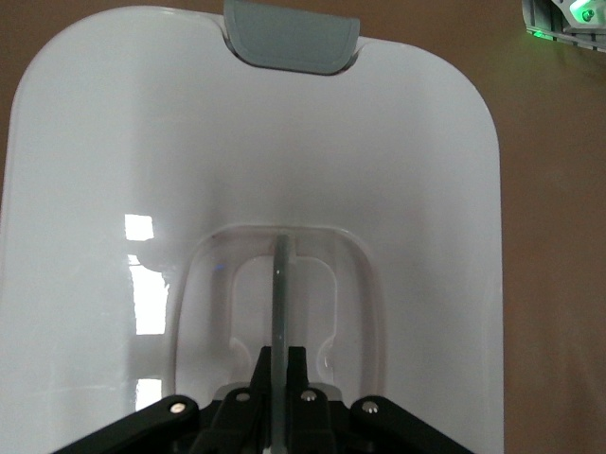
From the camera's viewpoint, the closer of the surface at (408, 187) and the surface at (541, 50) is the surface at (408, 187).
The camera is separated from the surface at (390, 29) by 0.440 meters.
The surface at (307, 139) has a depth from the camera of 0.203 meters.
Looking through the camera, the surface at (339, 414) is about 0.114 meters away.
Measured from the camera, the surface at (98, 135) is 0.180 meters away.
Measured from the camera, the surface at (315, 391) is 0.121 meters away.
